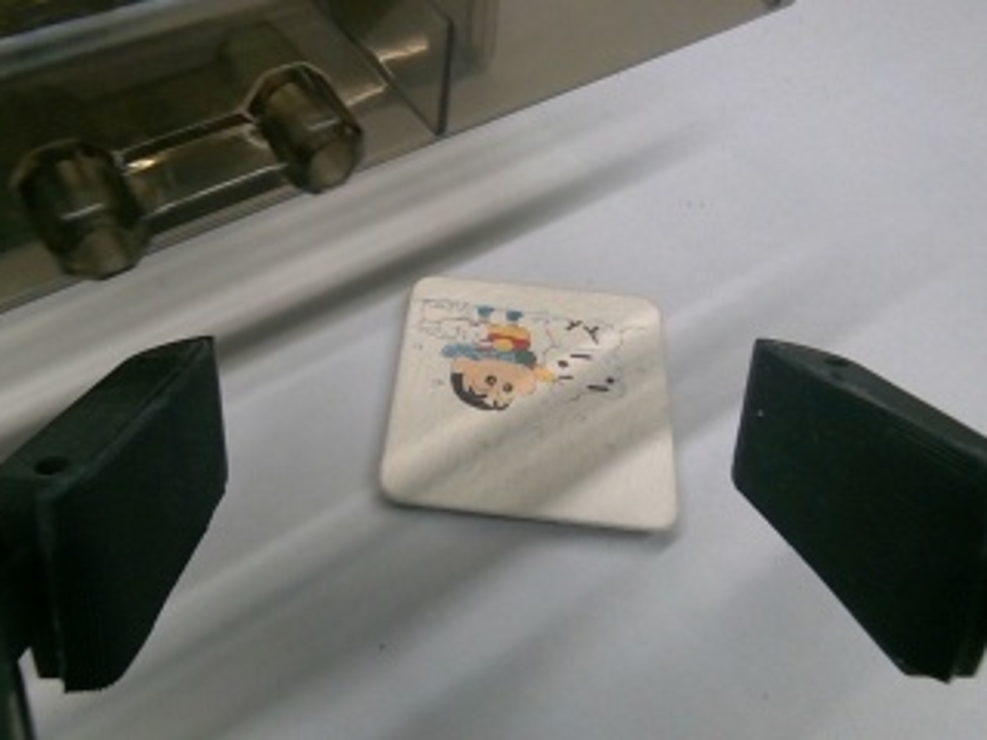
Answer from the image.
> Jaw opening for the square picture card @ [532, 402]? Answer in a sentence.
My estimate is 6 cm.
